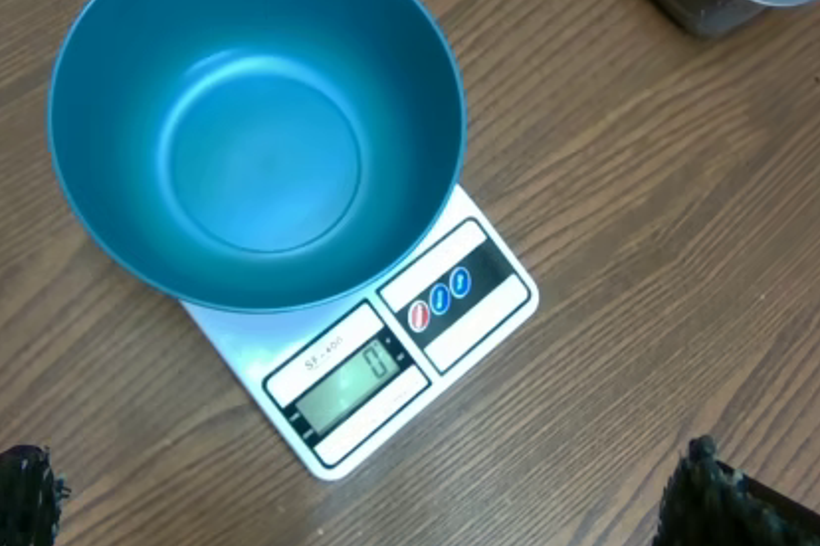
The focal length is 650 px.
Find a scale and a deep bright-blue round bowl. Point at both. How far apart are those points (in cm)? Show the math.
Scale: at (349, 363), depth ≈ 32.1 cm
Deep bright-blue round bowl: at (256, 99), depth ≈ 32.8 cm
Offset across the image ≈ 14.1 cm
Depth offset = 32.8 - 32.1 = 0.7 cm
Total distance = √(offset across the image² + depth offset²) = √(14.1² + 0.7²) = 14.1 cm
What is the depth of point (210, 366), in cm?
33.1
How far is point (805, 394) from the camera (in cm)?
36.9
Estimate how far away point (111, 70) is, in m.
0.280
